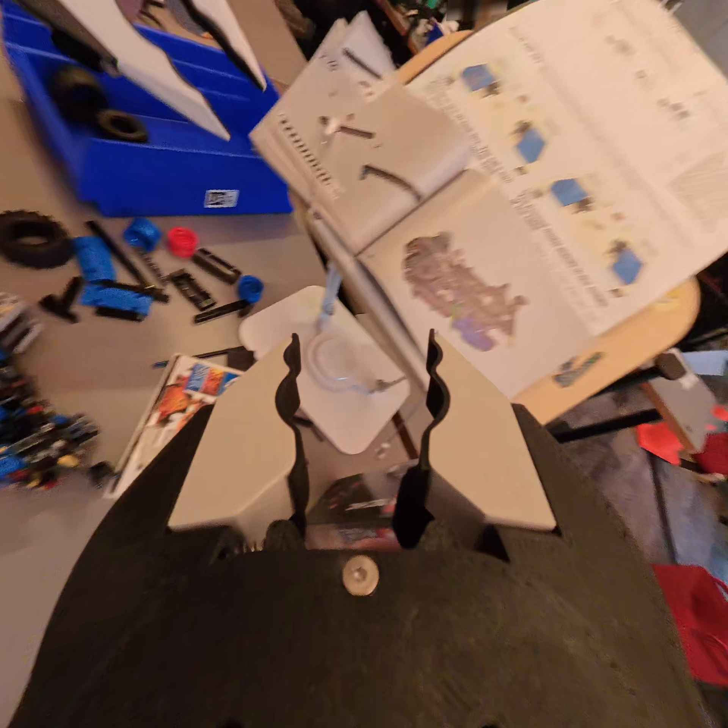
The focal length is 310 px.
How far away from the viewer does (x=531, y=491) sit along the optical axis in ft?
0.219

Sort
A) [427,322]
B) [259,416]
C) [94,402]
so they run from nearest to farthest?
[259,416], [427,322], [94,402]

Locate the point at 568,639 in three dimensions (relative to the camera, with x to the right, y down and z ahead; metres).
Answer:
(0.029, 0.039, 0.043)

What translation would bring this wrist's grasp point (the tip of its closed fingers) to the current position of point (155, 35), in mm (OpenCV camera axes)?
(-266, -404, 237)

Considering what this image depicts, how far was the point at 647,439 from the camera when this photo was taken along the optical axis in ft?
7.912

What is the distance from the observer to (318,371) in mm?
406

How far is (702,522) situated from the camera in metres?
2.402

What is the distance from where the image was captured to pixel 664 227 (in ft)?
0.837

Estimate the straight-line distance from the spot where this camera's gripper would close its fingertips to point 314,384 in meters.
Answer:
0.259

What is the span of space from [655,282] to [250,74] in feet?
1.140

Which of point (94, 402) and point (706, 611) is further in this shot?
point (706, 611)

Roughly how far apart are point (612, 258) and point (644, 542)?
2534mm

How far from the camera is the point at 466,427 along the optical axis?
0.083 meters

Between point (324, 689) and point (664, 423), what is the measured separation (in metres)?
3.418

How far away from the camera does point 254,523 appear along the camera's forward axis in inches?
2.53

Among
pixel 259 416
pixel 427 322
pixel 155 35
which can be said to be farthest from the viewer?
pixel 155 35

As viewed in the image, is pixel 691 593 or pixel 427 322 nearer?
pixel 427 322

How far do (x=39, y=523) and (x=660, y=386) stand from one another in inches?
66.63

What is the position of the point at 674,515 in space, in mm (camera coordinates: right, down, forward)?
(2269, 1109, 2230)

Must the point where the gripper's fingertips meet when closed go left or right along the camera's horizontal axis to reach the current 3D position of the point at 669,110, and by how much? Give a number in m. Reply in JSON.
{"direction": "right", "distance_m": 0.277}

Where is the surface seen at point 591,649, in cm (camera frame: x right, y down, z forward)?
(3.1, 3.9, 4.2)

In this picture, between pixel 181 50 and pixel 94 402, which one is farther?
pixel 181 50

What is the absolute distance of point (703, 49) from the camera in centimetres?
402.3

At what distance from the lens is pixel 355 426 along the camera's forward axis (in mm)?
403

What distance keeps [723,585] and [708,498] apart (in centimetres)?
159.7

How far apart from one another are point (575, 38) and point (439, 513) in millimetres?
430

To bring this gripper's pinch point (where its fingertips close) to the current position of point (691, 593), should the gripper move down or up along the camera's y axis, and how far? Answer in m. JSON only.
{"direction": "down", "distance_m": 1.108}
